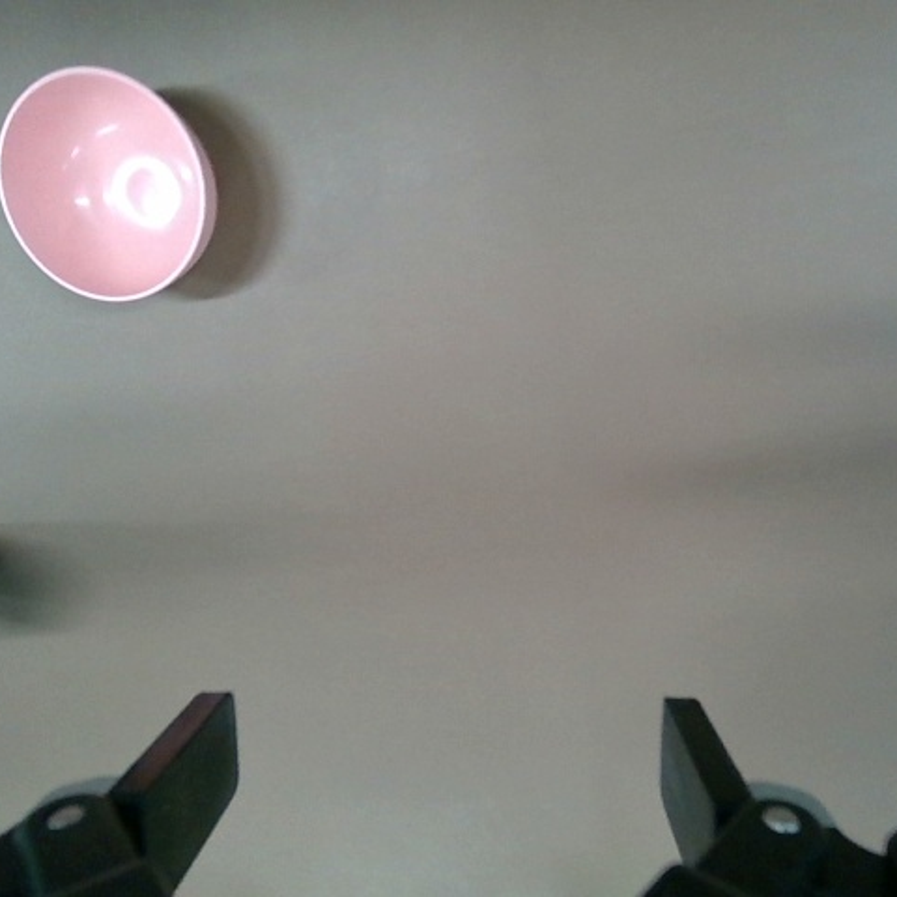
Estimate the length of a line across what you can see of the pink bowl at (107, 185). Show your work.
True span ≈ 12.8 cm
Edge pixels: (29, 256), (172, 113)
Span in pixels = √((172 − 29)² + (256 − 113)²) = 202 px
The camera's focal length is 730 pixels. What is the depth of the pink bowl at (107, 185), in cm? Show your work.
Depth = focal length × true span / span in pixels = 730 × 12.8 / 202 = 46.3 cm
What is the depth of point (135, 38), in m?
0.462
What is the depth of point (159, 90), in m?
0.470
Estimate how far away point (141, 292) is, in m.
0.455
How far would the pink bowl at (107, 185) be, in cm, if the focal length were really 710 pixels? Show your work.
Depth = focal length × true span / span in pixels = 710 × 12.8 / 202 = 45.0 cm
